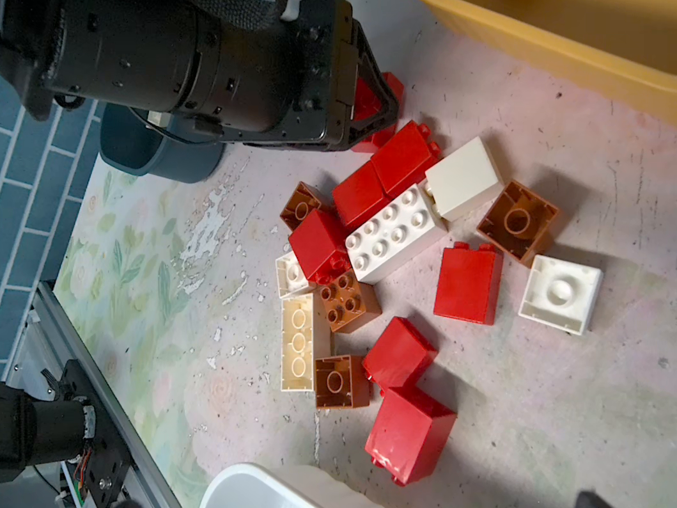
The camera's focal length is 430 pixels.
Q1. If the red lego seen at x=470, y=276 were slid sideways to the nearer side edge of the photo, which edge would it reach, right or left?
A1. Right.

Q2. To slide the red lego seen at x=470, y=276 toward the centre of the photo, which side of it should I push, right or left?
A2. Right.

